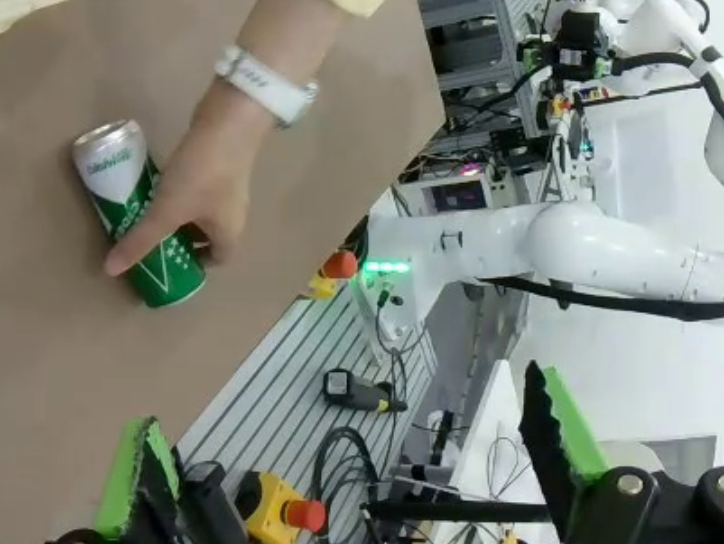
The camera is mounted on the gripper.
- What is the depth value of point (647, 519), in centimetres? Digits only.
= 9.4
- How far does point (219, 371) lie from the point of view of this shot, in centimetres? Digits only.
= 56.6
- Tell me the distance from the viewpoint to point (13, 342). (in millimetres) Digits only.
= 384
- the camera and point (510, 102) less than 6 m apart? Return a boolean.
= True
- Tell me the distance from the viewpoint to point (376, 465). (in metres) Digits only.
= 1.107
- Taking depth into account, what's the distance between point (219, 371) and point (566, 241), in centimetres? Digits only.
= 55.7
